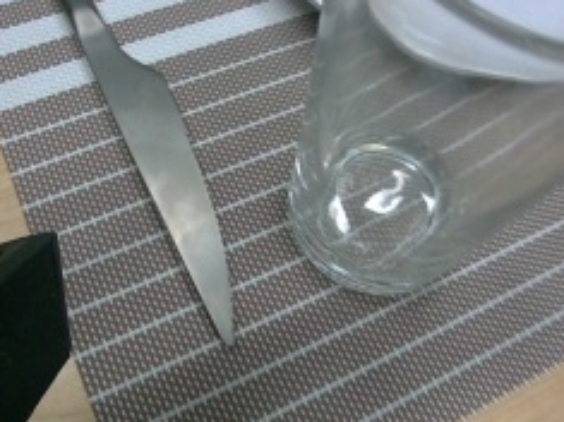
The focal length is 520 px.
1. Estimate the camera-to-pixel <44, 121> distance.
It's about 0.179 m away.
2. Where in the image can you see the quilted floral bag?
I'd need a view that shows the quilted floral bag, and this one doesn't.
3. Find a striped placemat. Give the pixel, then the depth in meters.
<270, 418>, 0.147 m
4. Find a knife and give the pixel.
<162, 152>
